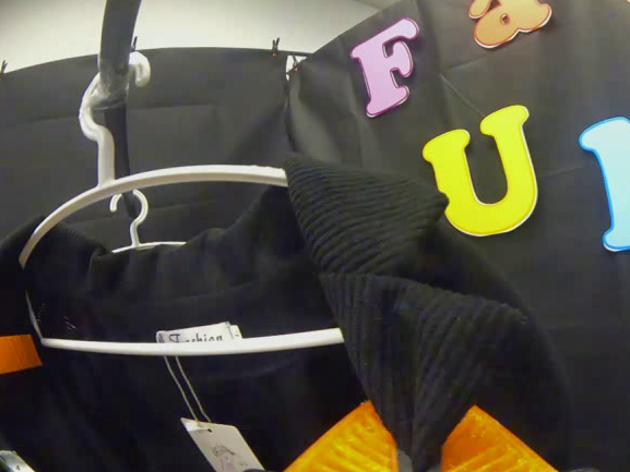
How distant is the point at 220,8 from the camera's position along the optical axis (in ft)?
8.032

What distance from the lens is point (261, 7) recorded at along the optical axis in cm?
253.9

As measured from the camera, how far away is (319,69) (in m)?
1.162

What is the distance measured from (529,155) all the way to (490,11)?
19.11 inches

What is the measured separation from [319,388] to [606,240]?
1.946 ft

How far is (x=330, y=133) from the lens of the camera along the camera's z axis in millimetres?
1126

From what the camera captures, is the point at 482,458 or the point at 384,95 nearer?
the point at 482,458

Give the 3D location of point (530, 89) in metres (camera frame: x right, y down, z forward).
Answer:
(0.436, -0.369, 0.582)

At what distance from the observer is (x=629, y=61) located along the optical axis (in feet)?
1.252

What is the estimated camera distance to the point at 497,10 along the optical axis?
0.625 meters

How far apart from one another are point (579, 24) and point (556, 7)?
9.2 cm

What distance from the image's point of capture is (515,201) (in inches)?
24.53

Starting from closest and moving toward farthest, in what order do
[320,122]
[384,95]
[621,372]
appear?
[621,372]
[384,95]
[320,122]

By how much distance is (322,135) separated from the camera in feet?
3.774

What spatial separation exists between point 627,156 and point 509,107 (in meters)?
0.297

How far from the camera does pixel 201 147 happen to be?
122.6 centimetres

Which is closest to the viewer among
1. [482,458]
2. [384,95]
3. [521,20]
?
[482,458]

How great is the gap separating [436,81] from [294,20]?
8.604 feet

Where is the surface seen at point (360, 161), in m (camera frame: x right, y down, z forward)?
(0.132, -0.254, 1.028)

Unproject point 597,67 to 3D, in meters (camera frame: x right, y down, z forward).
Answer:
(0.525, -0.402, 0.443)

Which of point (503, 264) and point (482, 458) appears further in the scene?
point (503, 264)

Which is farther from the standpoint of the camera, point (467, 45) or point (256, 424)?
point (467, 45)

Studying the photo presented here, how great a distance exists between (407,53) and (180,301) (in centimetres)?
99.0
